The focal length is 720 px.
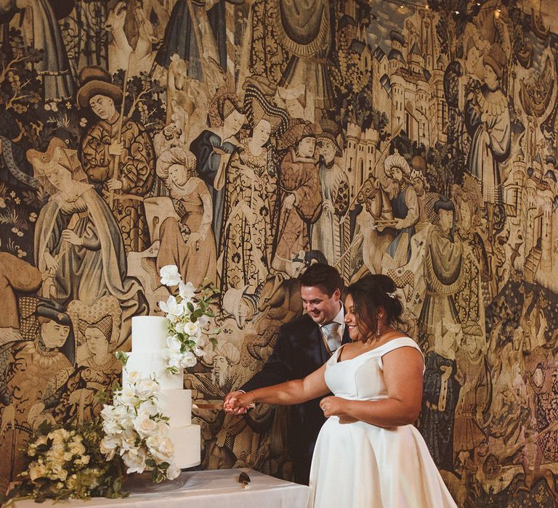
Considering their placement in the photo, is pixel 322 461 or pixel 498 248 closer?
pixel 322 461

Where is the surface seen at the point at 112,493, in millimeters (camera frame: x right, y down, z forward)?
(-870, 1253, 3766)

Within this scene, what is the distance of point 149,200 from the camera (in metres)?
5.02

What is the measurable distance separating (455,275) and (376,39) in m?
2.15

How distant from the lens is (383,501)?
13.6ft

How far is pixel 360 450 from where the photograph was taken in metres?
4.20

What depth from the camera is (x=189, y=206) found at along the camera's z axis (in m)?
5.18

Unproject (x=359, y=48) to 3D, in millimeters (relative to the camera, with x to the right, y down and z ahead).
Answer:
(673, -1721, 6051)

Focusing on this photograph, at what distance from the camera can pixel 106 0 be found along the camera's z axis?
5008mm

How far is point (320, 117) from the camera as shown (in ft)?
19.0

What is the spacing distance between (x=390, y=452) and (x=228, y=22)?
10.9ft

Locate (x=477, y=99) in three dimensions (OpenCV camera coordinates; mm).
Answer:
(1834, -1425, 6660)

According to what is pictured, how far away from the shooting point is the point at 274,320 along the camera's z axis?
5383 millimetres

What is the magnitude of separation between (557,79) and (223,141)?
376cm

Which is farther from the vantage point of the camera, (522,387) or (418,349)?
(522,387)

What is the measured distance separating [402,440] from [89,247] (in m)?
2.36

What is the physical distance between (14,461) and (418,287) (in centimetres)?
344

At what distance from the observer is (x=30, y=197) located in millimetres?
4621

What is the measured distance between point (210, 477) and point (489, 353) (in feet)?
9.97

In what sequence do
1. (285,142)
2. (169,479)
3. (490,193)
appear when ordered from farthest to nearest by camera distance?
1. (490,193)
2. (285,142)
3. (169,479)

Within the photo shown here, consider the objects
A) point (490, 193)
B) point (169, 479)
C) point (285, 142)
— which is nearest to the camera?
point (169, 479)

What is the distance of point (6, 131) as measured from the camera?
15.0 feet
